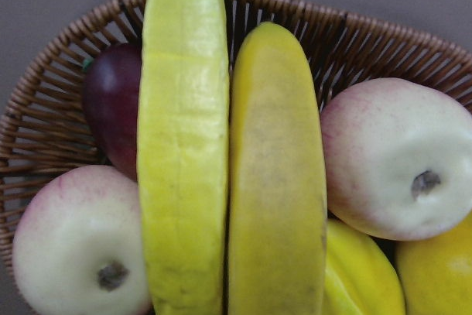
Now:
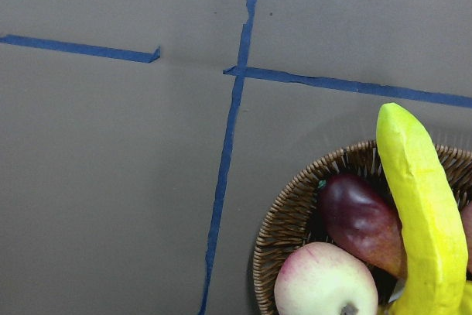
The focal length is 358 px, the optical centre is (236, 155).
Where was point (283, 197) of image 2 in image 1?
[26, 89]
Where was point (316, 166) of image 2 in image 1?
[75, 31]
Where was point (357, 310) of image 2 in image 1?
[126, 272]
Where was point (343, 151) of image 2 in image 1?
[117, 3]
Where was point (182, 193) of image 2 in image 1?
out of view
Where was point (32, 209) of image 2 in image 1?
out of view
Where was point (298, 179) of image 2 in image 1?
[47, 57]
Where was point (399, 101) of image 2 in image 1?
out of view
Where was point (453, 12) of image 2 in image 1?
out of view
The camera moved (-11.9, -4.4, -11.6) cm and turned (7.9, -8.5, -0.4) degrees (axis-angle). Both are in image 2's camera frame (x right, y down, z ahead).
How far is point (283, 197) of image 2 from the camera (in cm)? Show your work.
In image 1: (26, 89)
Lens distortion: small
Corrected for the turn = (26, 89) rotated by (-7.9, 8.5, 0.4) degrees = (95, 141)
Parallax in x = 95 - 283 = -188 px
Pixels from centre = 95 - 236 = -141 px
Depth = (focal length · move right - pixels from centre · move ahead) / parallax = (358 · (-11.9) - (-141) · (-11.6)) / (-188) = (-4260.2 - 1635.6) / (-188) = -5895.8 / (-188) = 31.4 cm
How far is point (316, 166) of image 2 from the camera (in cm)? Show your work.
In image 1: (75, 31)
Lens distortion: small
Corrected for the turn = (75, 31) rotated by (-7.9, 8.5, 0.4) degrees = (140, 88)
Parallax in x = 140 - 316 = -176 px
Pixels from centre = 140 - 236 = -96 px
Depth = (focal length · move right - pixels from centre · move ahead) / parallax = (358 · (-11.9) - (-96) · (-11.6)) / (-176) = (-4260.2 - 1113.6) / (-176) = -5373.8 / (-176) = 30.5 cm
